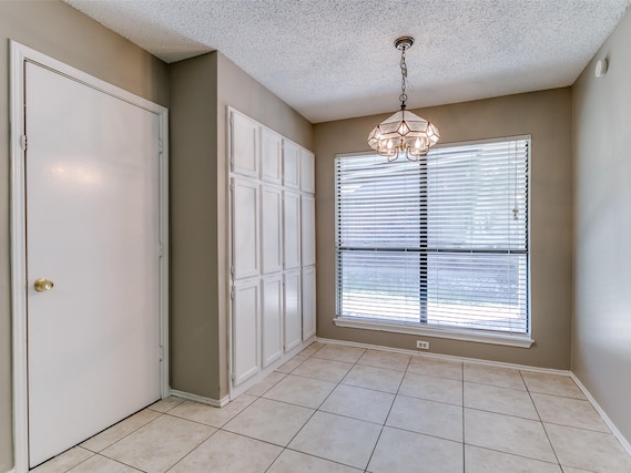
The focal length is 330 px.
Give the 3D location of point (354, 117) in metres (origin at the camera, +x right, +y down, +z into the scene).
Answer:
(0.44, -1.37, 3.83)

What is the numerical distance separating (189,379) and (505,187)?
10.8 feet

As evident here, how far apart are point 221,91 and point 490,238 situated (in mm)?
2795

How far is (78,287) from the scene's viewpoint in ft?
6.58

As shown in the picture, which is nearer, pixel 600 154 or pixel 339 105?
pixel 600 154

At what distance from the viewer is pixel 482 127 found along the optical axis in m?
3.32

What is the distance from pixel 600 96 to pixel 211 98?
2858 mm

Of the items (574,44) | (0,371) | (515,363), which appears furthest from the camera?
(515,363)

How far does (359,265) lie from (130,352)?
2437mm

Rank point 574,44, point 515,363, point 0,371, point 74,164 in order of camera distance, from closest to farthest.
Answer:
point 0,371, point 74,164, point 574,44, point 515,363

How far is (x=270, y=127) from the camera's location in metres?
3.12

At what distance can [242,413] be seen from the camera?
7.82 feet

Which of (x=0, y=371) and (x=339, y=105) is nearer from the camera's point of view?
(x=0, y=371)

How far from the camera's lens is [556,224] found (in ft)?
10.1

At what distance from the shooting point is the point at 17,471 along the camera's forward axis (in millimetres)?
1700

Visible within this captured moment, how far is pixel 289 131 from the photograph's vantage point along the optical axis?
3.49 m

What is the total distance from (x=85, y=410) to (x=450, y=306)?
318 cm

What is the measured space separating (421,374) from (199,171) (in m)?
2.63

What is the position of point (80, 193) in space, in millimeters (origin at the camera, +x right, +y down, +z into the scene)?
(-1444, -266, 2010)

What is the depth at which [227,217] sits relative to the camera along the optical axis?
2.54 m

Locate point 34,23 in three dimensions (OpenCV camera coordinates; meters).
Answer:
(-1.52, -1.15, 1.77)

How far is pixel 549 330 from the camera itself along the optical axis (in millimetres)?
3107

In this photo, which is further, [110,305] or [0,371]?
[110,305]
